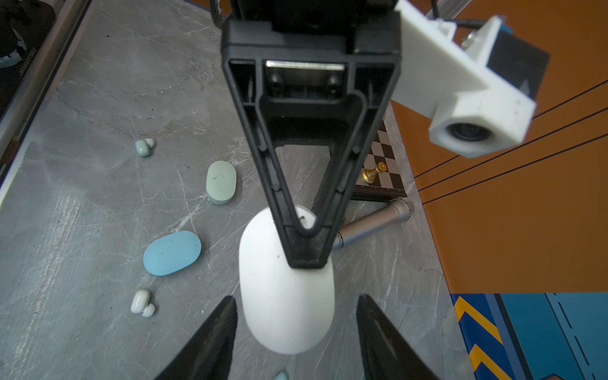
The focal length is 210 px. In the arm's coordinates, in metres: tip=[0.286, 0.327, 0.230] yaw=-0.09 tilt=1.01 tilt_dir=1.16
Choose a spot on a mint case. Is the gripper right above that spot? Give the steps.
Mint case: pixel (221, 182)
Going straight down, the gripper lands at: (294, 305)
Error right in the picture ≈ -0.020 m
Error up in the picture ≈ 0.140 m
Picture right, in the arm's axes = (cos(yaw), sin(yaw)) = (cos(-0.09), sin(-0.09)) = (0.996, -0.090)
Picture up, in the arm's axes = (-sin(yaw), cos(yaw)) = (0.090, 0.996)
Move = error right × picture right + error up × picture up = -0.020 × (0.996, -0.090) + 0.140 × (0.090, 0.996) = (-0.007, 0.141) m
Target = tip + move = (0.286, 0.327) + (-0.007, 0.141) = (0.279, 0.468) m
Distance to move = √((-0.007)² + 0.141²) = 0.141 m
Lined up (within 0.02 m)? 0.141 ≥ 0.02, so no
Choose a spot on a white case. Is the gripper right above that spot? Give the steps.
White case: pixel (286, 296)
Going straight down, the gripper lands at: (294, 305)
Error right in the picture ≈ -0.008 m
Error up in the picture ≈ 0.003 m
Picture right, in the arm's axes = (cos(yaw), sin(yaw)) = (cos(-0.09), sin(-0.09)) = (0.996, -0.090)
Picture up, in the arm's axes = (-sin(yaw), cos(yaw)) = (0.090, 0.996)
Move = error right × picture right + error up × picture up = -0.008 × (0.996, -0.090) + 0.003 × (0.090, 0.996) = (-0.008, 0.004) m
Target = tip + move = (0.286, 0.327) + (-0.008, 0.004) = (0.278, 0.331) m
Distance to move = √((-0.008)² + 0.004²) = 0.009 m
Lined up (within 0.02 m)? 0.009 < 0.02, so yes
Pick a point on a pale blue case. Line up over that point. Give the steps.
Pale blue case: pixel (172, 252)
Going straight down, the gripper lands at: (294, 305)
Error right in the picture ≈ -0.060 m
Error up in the picture ≈ 0.048 m
Picture right, in the arm's axes = (cos(yaw), sin(yaw)) = (cos(-0.09), sin(-0.09)) = (0.996, -0.090)
Picture up, in the arm's axes = (-sin(yaw), cos(yaw)) = (0.090, 0.996)
Move = error right × picture right + error up × picture up = -0.060 × (0.996, -0.090) + 0.048 × (0.090, 0.996) = (-0.055, 0.053) m
Target = tip + move = (0.286, 0.327) + (-0.055, 0.053) = (0.231, 0.380) m
Distance to move = √((-0.055)² + 0.053²) = 0.076 m
Already lined up (within 0.02 m)? 0.076 ≥ 0.02, so no
